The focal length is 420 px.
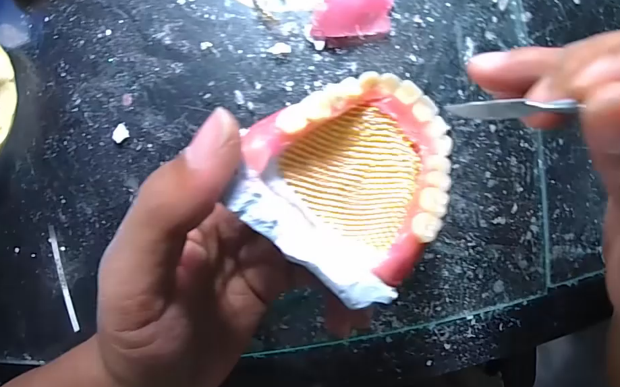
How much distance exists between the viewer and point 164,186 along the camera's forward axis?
9.9 centimetres

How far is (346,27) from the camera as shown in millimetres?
185

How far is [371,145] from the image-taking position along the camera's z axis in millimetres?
137

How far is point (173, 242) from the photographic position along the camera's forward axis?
10.4 cm

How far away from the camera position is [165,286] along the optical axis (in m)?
0.110

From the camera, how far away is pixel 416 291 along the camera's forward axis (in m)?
0.204

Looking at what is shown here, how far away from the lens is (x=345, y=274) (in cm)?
10.6

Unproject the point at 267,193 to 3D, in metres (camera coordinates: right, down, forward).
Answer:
(-0.012, 0.000, 0.113)

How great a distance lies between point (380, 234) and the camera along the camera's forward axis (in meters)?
0.121

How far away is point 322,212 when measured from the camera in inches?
4.92
